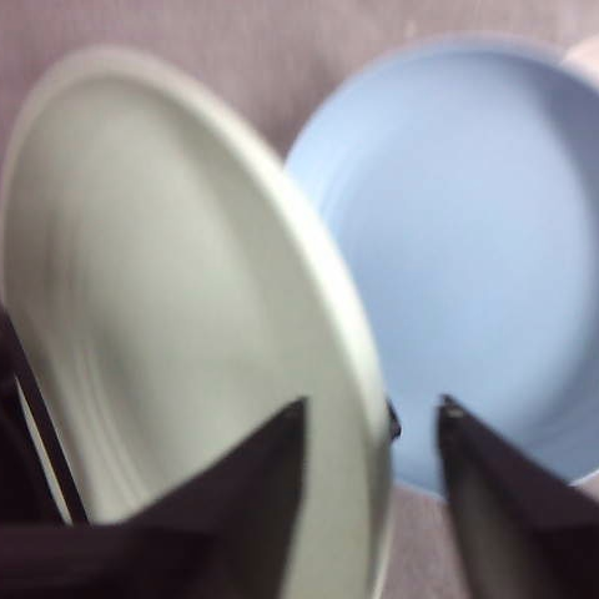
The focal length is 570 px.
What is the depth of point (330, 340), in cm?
13.4
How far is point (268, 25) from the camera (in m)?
0.41
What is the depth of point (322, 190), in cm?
28.7
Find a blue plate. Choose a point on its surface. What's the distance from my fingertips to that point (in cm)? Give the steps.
Where the fingertips would meet: at (372, 414), depth ~ 13.3 cm
Blue plate: at (506, 217), depth ~ 25.1 cm
Forward = object depth - fingertip depth = 25.1 - 13.3 = 11.8 cm
Right of the fingertips ~ 5.9 cm
Down from the fingertips ~ -6.4 cm
Total distance = sqrt(forward**2 + right**2 + down**2) = sqrt(11.8**2 + 5.9**2 + (-6.4)**2) = 14.7 cm
